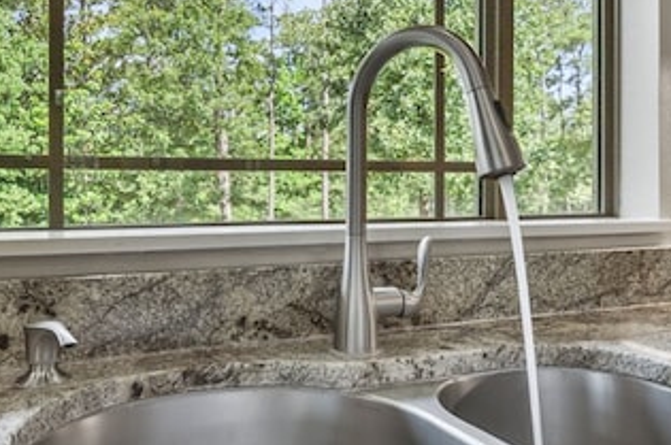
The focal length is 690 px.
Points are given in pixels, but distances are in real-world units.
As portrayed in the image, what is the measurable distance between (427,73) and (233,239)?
56cm

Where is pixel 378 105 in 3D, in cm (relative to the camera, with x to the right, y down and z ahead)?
(8, -22, 129)

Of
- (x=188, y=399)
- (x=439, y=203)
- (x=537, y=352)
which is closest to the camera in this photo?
(x=188, y=399)

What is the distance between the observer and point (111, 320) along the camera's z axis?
89 cm

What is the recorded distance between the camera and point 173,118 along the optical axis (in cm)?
109

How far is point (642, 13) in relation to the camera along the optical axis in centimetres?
136

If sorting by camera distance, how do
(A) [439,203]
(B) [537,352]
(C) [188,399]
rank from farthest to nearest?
(A) [439,203] > (B) [537,352] > (C) [188,399]

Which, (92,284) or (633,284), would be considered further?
(633,284)

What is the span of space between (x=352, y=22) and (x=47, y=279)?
2.33 feet

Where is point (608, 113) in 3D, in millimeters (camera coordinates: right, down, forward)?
(558, -227, 1441)

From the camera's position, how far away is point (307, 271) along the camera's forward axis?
1018mm

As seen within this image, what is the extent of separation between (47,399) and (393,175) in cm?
74

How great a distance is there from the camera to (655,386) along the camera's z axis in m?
0.94

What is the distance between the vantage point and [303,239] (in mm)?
1021

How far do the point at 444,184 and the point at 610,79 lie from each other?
0.44 metres

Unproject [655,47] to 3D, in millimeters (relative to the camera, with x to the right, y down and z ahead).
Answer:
(612, -339, 1345)

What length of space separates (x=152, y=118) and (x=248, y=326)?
1.20 feet

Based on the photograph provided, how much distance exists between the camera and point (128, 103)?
105cm

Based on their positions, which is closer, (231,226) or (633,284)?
(231,226)

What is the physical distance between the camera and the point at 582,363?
1.01 meters

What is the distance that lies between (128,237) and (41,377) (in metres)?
0.21

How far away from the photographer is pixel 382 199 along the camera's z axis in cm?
126
